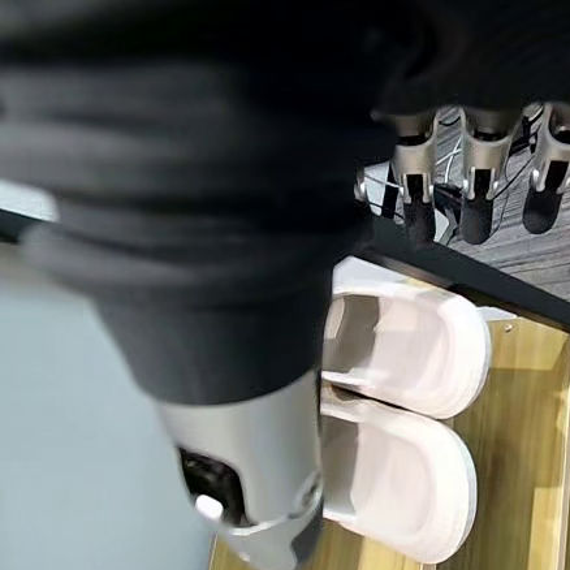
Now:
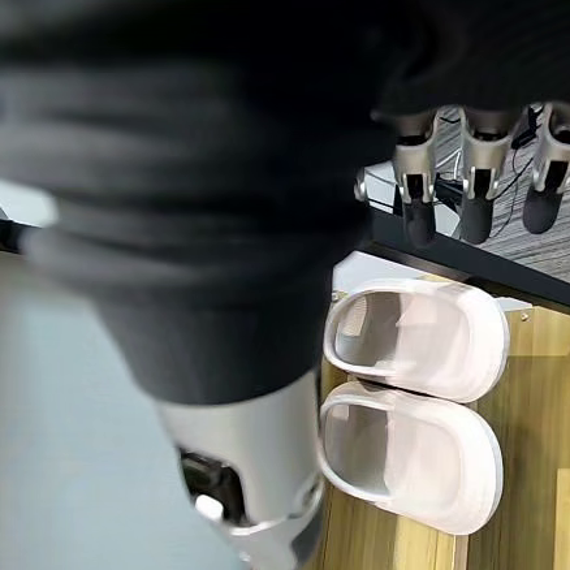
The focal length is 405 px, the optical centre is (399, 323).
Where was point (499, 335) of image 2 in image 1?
[480, 346]
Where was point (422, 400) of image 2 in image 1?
[396, 413]
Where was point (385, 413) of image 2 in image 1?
[356, 425]
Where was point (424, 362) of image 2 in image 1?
[401, 372]
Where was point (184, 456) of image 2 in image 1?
on the gripper
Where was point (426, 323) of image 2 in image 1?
[404, 330]
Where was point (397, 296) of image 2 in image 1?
[376, 300]
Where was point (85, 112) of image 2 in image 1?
on the gripper
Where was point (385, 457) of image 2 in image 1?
[354, 472]
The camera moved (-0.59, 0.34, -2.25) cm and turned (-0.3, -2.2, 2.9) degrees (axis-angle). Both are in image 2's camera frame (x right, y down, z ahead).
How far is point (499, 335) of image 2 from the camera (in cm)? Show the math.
Match in image 1: (480, 346)
Lens distortion: small
With the camera's turn undone = (480, 346) rotated by (0.3, 2.2, -2.9) degrees = (497, 340)
Disparity in y = 340 - 335 = 5 px, too small to triangulate
Estimated depth: about 28.2 cm
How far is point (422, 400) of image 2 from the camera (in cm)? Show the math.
Match in image 1: (396, 413)
Lens distortion: small
With the camera's turn undone = (396, 413) rotated by (0.3, 2.2, -2.9) degrees = (416, 410)
Disparity in y = 410 - 400 = 10 px
Pixels from centre = 410 - 323 = 87 px
Depth = (focal length * move down - pixels from centre * move ahead) / disparity = (405 * 0.34 - 87 * (-2.25)) / 10 = (137.7 - (-195.75)) / 10 = 333.45 / 10 = 33.3 cm
